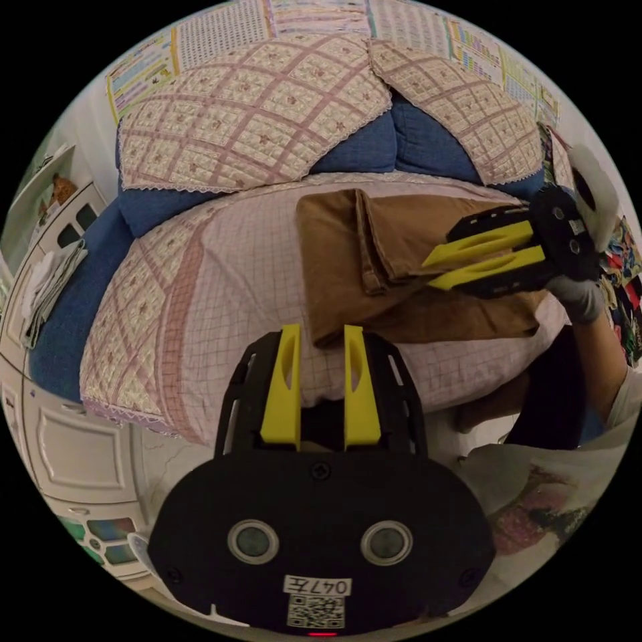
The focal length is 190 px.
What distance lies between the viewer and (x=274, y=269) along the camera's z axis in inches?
21.40

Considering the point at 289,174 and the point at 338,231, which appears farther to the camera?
the point at 289,174

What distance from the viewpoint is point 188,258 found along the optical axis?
62.0 centimetres

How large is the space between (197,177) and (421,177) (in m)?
1.313

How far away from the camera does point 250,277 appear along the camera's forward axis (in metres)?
0.533

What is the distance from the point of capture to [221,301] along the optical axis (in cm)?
50.0

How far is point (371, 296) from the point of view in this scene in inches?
17.48

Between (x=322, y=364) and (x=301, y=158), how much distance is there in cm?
100.6

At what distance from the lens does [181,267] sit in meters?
0.609

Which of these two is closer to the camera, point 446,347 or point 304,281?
point 446,347

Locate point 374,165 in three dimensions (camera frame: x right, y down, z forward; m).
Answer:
(0.285, -0.938, 0.836)

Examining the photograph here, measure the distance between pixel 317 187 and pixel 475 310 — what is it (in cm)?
86.4

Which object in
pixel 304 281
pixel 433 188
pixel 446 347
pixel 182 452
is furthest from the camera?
pixel 182 452

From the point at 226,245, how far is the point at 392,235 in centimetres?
58.9

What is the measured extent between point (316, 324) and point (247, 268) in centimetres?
31.3

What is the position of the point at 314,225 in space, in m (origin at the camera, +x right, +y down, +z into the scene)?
(-0.035, -0.327, 0.556)

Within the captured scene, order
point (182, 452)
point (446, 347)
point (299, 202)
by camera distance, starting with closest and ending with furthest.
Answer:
point (446, 347) → point (299, 202) → point (182, 452)

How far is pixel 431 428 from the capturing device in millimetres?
1153

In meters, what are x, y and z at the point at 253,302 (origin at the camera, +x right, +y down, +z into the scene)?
(-0.196, -0.065, 0.485)

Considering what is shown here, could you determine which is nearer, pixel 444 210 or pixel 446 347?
pixel 446 347

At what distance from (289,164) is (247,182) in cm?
25.2

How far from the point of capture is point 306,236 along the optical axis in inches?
21.75

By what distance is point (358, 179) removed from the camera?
82.7 centimetres
